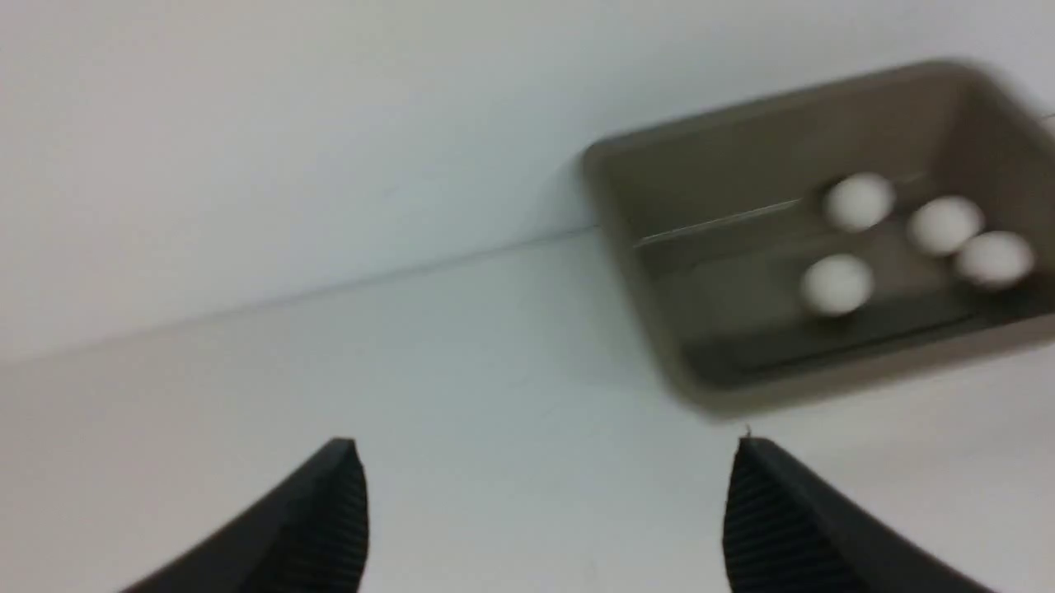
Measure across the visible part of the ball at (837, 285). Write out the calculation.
True size ≈ 4.0 cm
Edge pixels: (824, 259), (850, 311)
Size in pixels = sqrt((850 - 824)^2 + (311 - 259)^2) = 58 px
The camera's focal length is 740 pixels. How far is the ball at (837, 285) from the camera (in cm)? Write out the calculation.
Depth = focal length * true size / size in pixels = 740 * 4.0 / 58 = 51.0 cm
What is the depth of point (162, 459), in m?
0.53
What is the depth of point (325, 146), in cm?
46.3
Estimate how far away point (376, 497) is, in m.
0.49
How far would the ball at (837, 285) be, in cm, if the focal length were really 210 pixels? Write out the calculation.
Depth = focal length * true size / size in pixels = 210 * 4.0 / 58 = 14.5 cm
